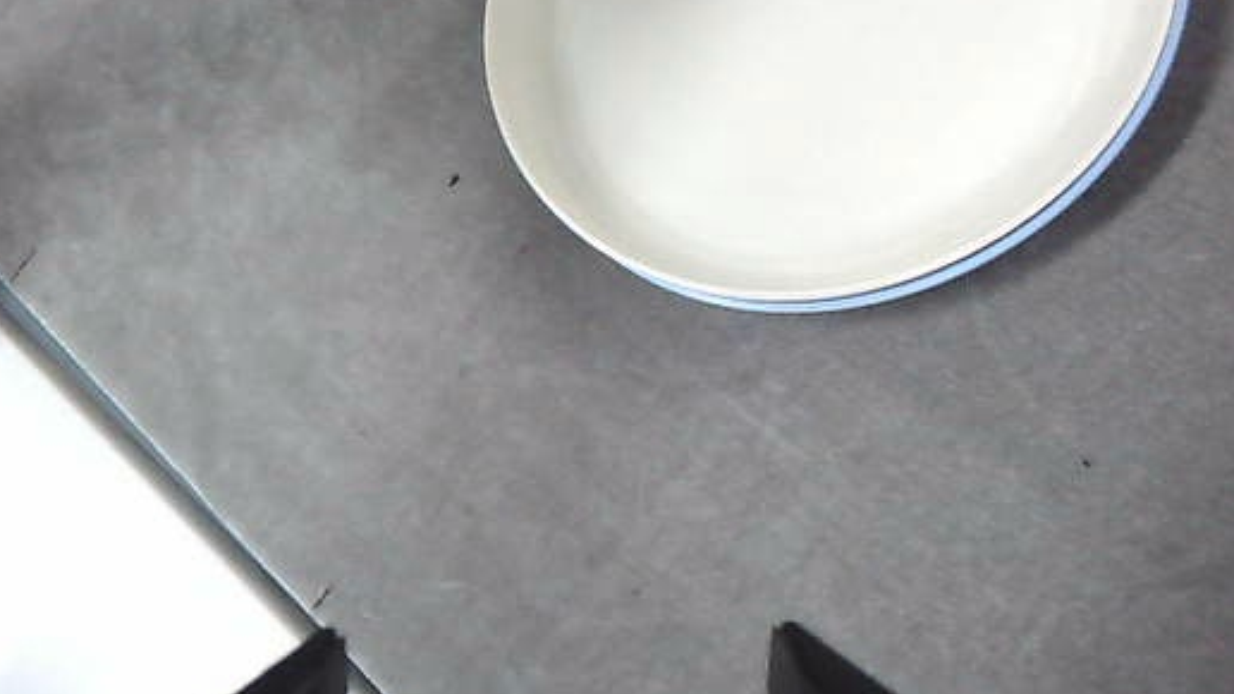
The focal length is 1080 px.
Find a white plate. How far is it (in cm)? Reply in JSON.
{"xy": [804, 70], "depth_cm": 34.8}
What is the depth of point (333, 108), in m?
0.430
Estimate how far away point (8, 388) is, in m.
0.454
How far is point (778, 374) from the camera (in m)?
0.333
